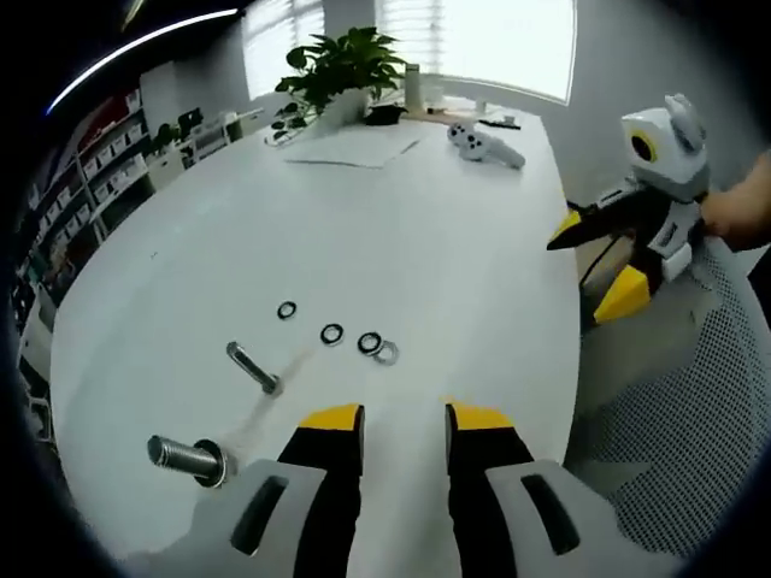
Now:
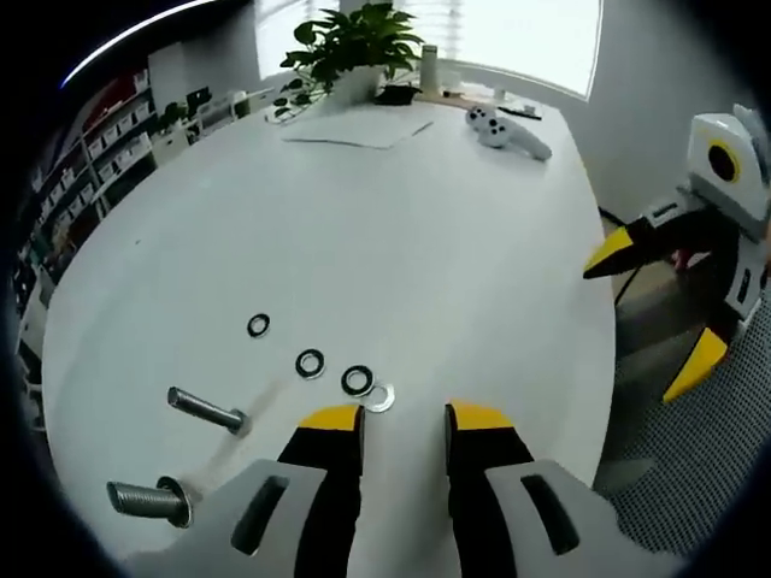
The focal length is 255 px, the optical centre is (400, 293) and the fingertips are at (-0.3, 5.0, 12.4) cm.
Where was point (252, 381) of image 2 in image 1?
[283, 352]
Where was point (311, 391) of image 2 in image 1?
[332, 356]
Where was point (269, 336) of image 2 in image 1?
[296, 318]
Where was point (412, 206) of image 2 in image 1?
[404, 215]
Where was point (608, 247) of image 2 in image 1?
[563, 226]
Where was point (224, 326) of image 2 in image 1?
[254, 314]
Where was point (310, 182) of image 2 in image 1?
[314, 199]
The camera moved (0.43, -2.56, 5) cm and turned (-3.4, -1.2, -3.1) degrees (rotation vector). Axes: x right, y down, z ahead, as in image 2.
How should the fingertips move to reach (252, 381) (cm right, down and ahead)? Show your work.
Same point in image 1: (283, 352)
Lens distortion: too large to triangulate
Depth by eye: about 13.6 cm
Right of the camera: about -9.4 cm
Down from the camera: about 5.6 cm
Offset = (right, down, depth) - fingertips = (-9.4, 5.6, 13.6) - (-0.3, 5.0, 12.4) = (-9.1, 0.6, 1.2) cm
Between the fingers? no
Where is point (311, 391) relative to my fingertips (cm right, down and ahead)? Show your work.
Same point in image 1: (332, 356)
Lens distortion: too large to triangulate
Depth by eye: about 13.6 cm
Right of the camera: about -5.2 cm
Down from the camera: about 5.8 cm
Offset = (right, down, depth) - fingertips = (-5.2, 5.8, 13.6) - (-0.3, 5.0, 12.4) = (-4.9, 0.8, 1.2) cm
Between the fingers? maybe
